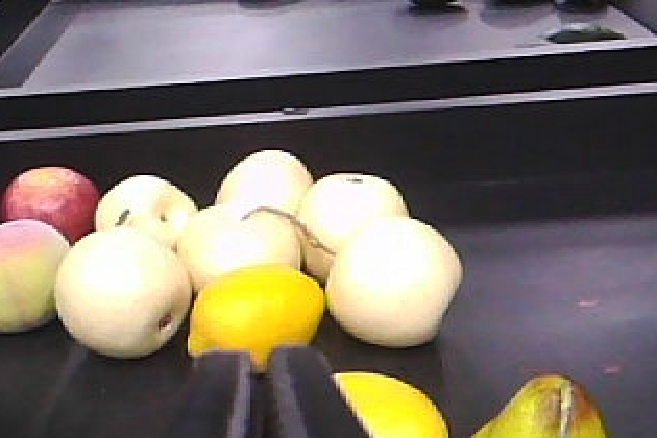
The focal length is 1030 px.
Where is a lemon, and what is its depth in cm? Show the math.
Pixel: (263, 305)
Endpoints: (195, 302), (318, 325)
Size in pixels = sqrt((318 - 195)^2 + (325 - 302)^2) = 125 px
Actual size ≈ 7.7 cm
Depth = focal length * actual size / size in pixels = 1030 * 7.7 / 125 = 63.4 cm
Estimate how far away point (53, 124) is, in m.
0.972
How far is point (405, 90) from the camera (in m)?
0.954
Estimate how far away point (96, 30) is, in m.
1.445
